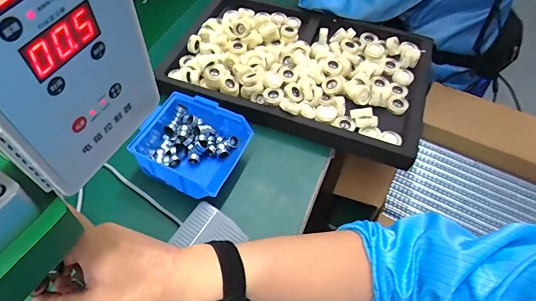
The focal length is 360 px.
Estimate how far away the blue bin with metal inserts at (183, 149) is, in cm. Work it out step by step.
Opposite edges: (146, 120), (233, 169)
Actual size ≈ 14.4 cm
Size in the image = √((233 - 146)² + (169 - 120)²) = 100 px
Distance from the camera = focal length · actual size / size in the image = 360 · 14.4 / 100 = 51.8 cm
